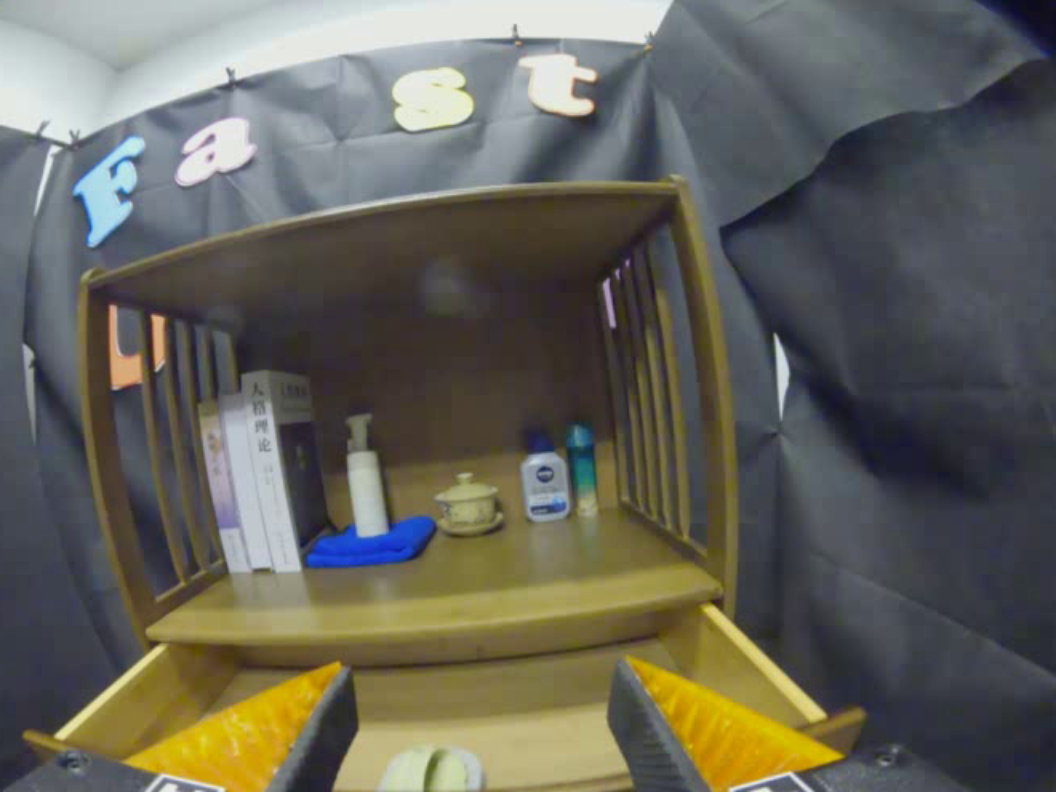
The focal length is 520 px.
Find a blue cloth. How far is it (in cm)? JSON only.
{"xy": [388, 549], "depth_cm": 58.7}
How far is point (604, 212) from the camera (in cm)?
40.1
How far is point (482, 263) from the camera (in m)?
0.532
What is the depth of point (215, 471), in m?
0.557
